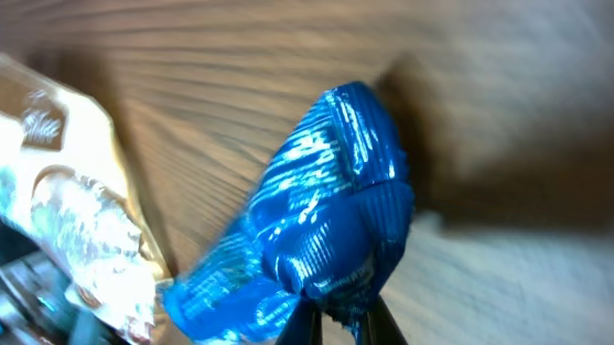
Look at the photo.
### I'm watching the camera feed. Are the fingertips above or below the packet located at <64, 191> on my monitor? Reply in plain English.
In the picture, the fingertips are below the packet located at <64, 191>.

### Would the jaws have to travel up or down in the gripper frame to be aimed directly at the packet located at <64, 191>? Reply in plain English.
To aim directly at the packet located at <64, 191>, the end effector must shift, in its own frame, down.

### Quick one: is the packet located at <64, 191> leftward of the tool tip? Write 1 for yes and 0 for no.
1

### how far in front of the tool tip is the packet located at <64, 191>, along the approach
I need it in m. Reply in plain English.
Along the tool axis, the packet located at <64, 191> sits beyond the tool tip by 0.13 m.

